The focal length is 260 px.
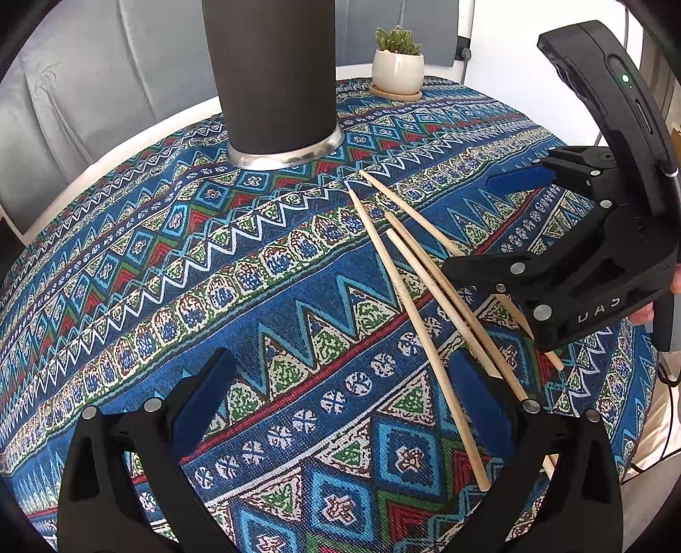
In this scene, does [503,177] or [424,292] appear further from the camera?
[503,177]

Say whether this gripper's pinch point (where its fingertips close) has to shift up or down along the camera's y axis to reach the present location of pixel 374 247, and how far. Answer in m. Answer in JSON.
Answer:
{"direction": "up", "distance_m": 0.052}

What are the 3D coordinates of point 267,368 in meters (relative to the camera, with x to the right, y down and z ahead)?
(-0.033, 0.042, 0.113)

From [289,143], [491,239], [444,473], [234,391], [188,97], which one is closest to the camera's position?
[444,473]

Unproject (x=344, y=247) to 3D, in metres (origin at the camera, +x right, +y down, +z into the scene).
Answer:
(0.003, -0.017, 0.151)

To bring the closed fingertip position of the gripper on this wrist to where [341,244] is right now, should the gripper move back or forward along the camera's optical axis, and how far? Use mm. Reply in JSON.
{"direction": "forward", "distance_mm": 22}

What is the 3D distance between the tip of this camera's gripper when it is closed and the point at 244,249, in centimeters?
8.1

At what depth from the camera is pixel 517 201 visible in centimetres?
18.1

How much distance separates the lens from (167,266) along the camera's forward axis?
0.14 metres

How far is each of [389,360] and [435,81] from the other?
56.4 cm

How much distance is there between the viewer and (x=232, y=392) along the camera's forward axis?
106 mm

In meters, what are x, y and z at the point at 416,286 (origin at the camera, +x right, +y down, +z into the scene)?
(0.041, 0.005, 0.137)

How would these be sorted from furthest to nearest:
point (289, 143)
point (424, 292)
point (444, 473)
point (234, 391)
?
point (289, 143)
point (424, 292)
point (234, 391)
point (444, 473)

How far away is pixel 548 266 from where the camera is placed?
0.08 m

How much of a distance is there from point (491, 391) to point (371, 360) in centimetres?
5.7

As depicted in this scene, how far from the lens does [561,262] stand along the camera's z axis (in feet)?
0.25

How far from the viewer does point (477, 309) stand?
0.418 ft

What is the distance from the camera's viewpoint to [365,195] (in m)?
0.18

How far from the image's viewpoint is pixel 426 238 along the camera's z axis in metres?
0.16

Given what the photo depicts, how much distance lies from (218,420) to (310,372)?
50mm

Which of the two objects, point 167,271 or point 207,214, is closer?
point 167,271

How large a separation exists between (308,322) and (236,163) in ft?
0.55

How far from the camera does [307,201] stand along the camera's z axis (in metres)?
0.17

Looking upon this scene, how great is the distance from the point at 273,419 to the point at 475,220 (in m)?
0.17

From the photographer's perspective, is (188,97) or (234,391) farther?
(188,97)

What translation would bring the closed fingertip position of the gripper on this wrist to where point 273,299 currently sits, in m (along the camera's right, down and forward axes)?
(-0.034, -0.023, 0.003)

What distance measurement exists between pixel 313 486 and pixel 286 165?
217mm
